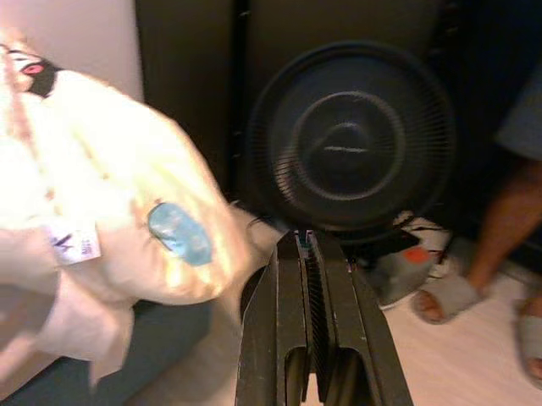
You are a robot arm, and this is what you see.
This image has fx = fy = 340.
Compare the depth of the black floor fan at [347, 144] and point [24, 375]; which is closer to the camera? Point [24, 375], by the look of it.
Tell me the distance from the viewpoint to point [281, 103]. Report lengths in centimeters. About 61.4cm from the camera.
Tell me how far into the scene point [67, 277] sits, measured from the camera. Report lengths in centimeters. 29.2cm or so.
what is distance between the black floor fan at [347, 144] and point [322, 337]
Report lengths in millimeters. I get 569mm.
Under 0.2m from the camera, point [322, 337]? Yes
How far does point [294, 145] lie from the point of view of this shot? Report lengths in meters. Depth: 0.628m.
